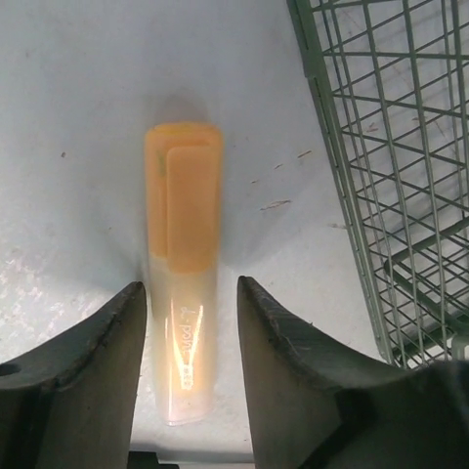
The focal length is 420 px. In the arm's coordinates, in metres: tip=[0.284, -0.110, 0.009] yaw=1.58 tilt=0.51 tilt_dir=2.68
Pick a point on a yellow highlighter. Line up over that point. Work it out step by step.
Yellow highlighter: at (183, 144)
Spot straight below the gripper: (185, 286)
Error right in the picture ≈ -0.003 m
Error up in the picture ≈ 0.052 m
Picture right, in the arm's axes = (cos(yaw), sin(yaw)) = (cos(1.58), sin(1.58)) = (-0.009, 1.000)
Picture up, in the arm's axes = (-sin(yaw), cos(yaw)) = (-1.000, -0.009)
Move = error right * picture right + error up * picture up = -0.003 * (-0.009, 1.000) + 0.052 * (-1.000, -0.009) = (-0.052, -0.003) m
Goal = tip + move = (0.284, -0.110) + (-0.052, -0.003) = (0.232, -0.113) m
Length of the move = sqrt((-0.052)^2 + (-0.003)^2) = 0.052 m
Lined up before the move (within 0.02 m)? 0.052 >= 0.02, so no
